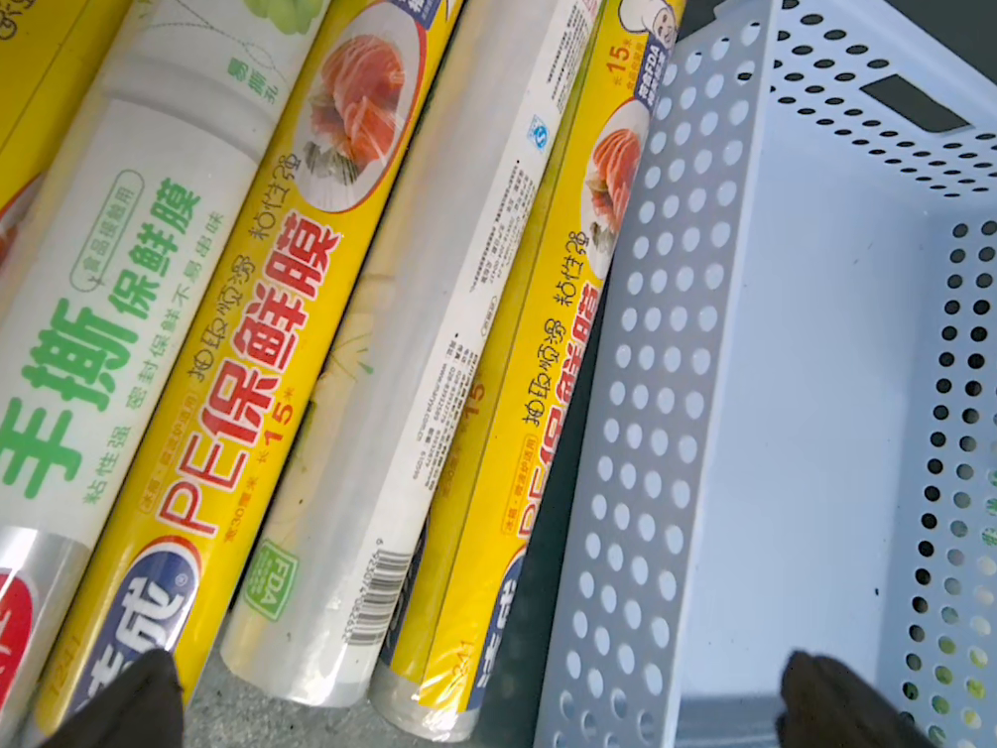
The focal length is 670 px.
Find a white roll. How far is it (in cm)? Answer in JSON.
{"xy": [393, 387], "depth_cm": 21.1}
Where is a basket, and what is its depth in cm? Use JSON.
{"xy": [849, 300], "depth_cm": 38.2}
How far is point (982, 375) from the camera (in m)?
0.383
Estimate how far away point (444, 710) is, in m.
0.221
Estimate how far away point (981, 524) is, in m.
0.367
